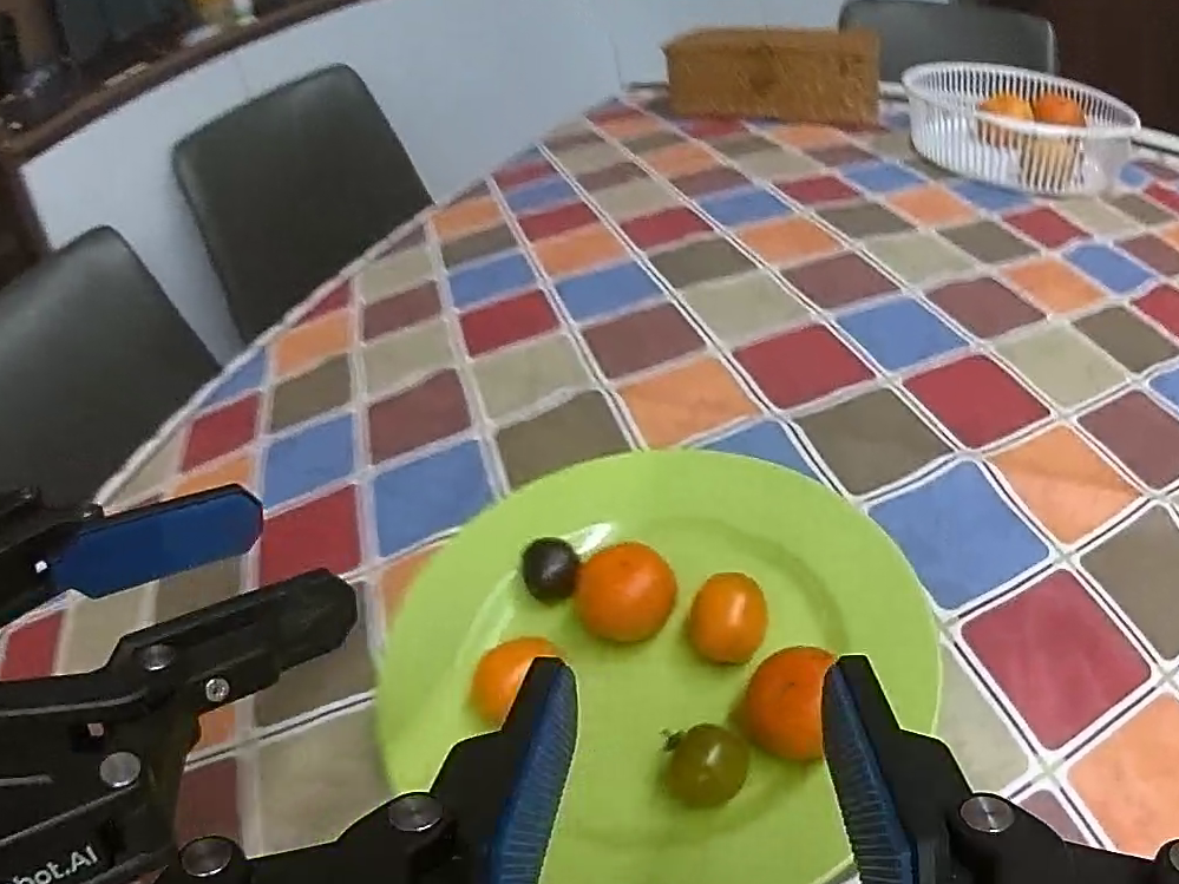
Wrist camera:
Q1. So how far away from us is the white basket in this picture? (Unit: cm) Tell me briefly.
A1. 61.2 cm from the camera.

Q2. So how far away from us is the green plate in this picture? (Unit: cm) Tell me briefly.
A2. 21.6 cm from the camera.

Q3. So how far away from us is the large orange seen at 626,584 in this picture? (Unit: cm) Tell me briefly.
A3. 27.7 cm from the camera.

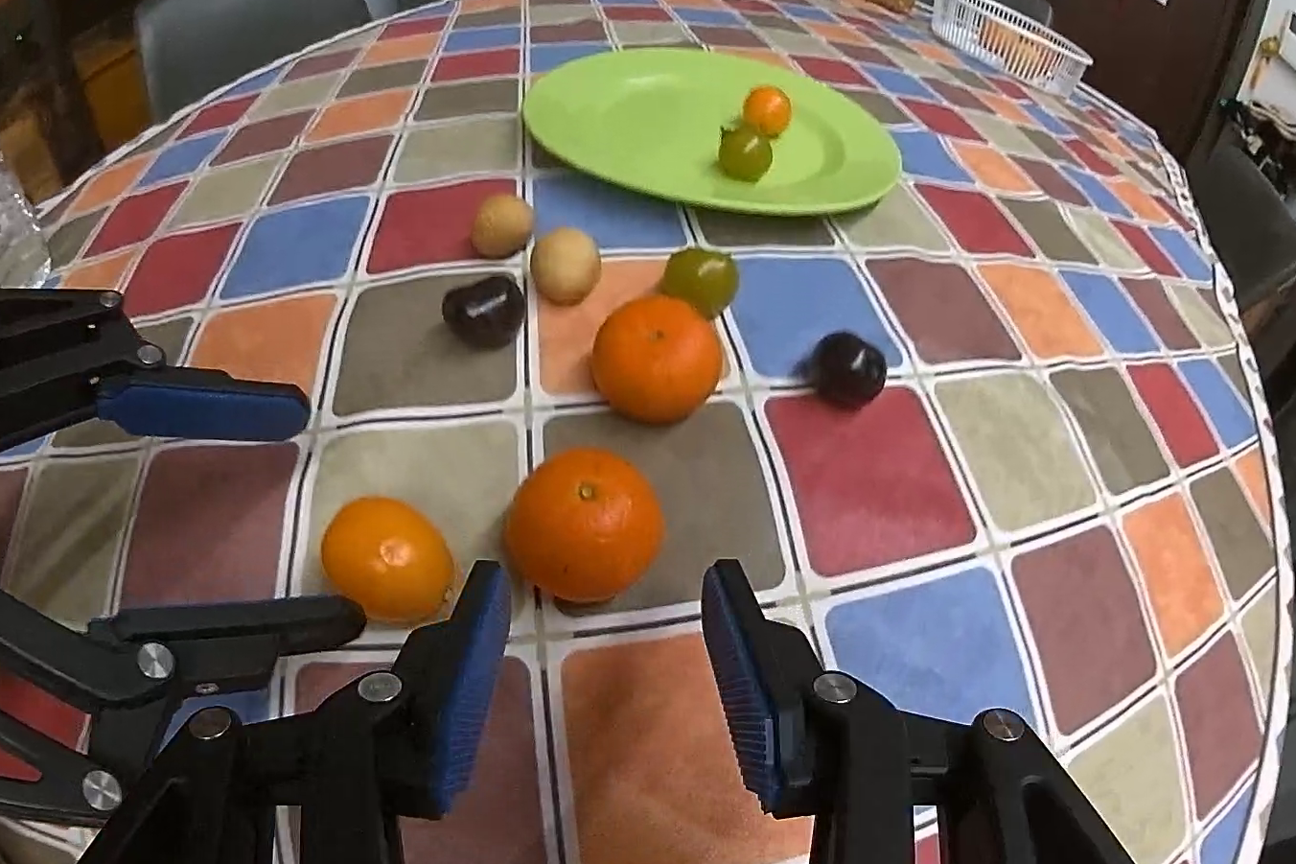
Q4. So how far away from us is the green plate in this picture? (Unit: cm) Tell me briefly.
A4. 32.1 cm from the camera.

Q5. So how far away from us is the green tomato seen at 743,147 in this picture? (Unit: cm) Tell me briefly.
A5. 26.8 cm from the camera.

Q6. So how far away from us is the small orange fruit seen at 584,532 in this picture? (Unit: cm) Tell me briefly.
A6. 13.9 cm from the camera.

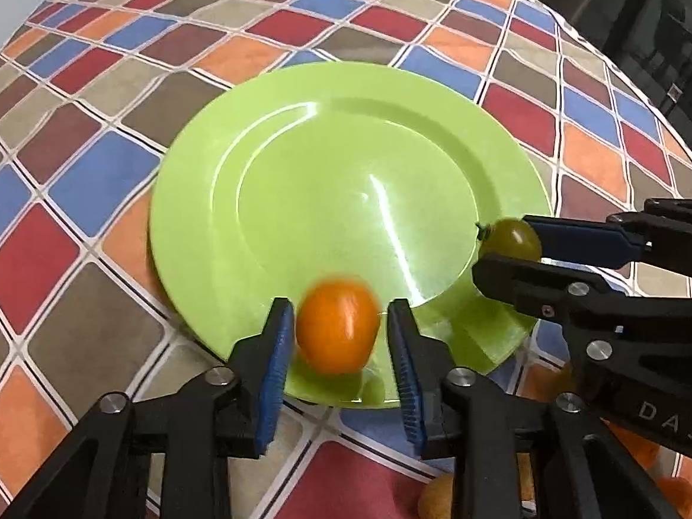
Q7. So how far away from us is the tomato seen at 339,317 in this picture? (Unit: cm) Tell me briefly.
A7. 10.7 cm from the camera.

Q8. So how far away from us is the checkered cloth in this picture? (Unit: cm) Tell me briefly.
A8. 23.2 cm from the camera.

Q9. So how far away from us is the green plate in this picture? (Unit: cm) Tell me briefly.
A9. 20.5 cm from the camera.

